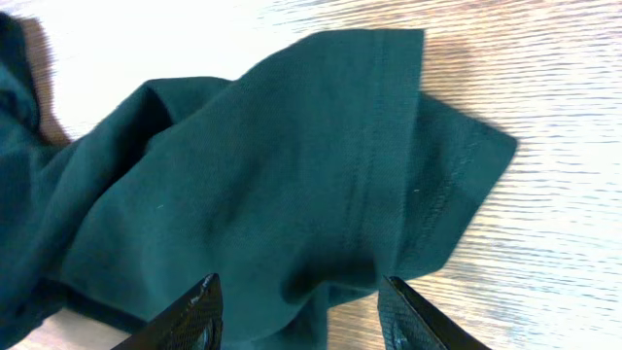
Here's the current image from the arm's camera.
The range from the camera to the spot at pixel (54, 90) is 23.0 centimeters.
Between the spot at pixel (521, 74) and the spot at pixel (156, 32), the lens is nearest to the spot at pixel (521, 74).
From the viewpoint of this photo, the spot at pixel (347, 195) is 13.1 centimeters away.
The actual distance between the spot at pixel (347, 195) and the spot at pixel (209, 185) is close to 6.0 centimeters.
